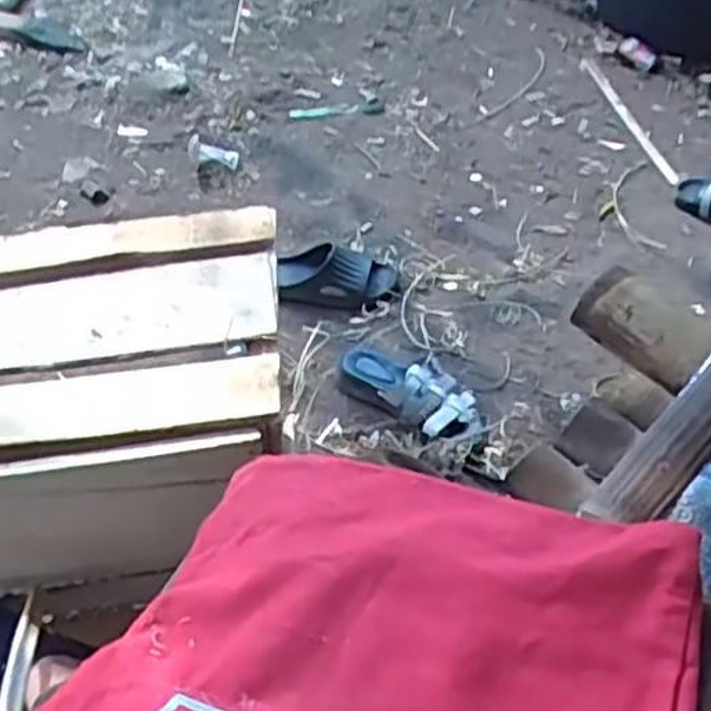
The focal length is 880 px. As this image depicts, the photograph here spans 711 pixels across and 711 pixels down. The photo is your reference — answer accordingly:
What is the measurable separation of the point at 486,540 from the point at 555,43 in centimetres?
178.3

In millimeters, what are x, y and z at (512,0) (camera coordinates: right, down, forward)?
(372, -841, 2084)

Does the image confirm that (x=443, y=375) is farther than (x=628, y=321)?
Yes

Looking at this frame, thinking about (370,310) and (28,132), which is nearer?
(370,310)

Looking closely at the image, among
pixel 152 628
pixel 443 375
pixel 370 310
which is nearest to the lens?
pixel 152 628

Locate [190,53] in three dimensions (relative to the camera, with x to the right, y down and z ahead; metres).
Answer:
(-0.352, -0.644, 1.867)

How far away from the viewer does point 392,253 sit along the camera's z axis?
1499 millimetres

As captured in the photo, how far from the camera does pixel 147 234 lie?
2.886 feet

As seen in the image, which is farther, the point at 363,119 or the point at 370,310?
the point at 363,119

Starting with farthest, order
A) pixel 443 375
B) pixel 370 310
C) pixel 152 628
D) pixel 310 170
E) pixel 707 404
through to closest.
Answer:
pixel 310 170 > pixel 370 310 > pixel 443 375 > pixel 707 404 > pixel 152 628

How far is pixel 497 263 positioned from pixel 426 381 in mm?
392

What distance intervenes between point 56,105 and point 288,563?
1.498 m

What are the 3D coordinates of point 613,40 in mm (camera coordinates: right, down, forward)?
(562, -686, 1917)

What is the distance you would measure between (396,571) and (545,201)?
133.1 cm

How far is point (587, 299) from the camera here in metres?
0.695

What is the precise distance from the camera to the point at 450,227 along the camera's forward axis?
1.590 metres

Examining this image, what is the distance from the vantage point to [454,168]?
1683 millimetres

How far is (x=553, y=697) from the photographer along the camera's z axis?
41.9cm

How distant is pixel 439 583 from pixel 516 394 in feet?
2.857

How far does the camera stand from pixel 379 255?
59.36 inches

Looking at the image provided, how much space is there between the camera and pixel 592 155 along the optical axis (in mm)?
1764

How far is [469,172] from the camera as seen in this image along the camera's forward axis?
5.479 feet

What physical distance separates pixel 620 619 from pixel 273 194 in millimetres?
1295
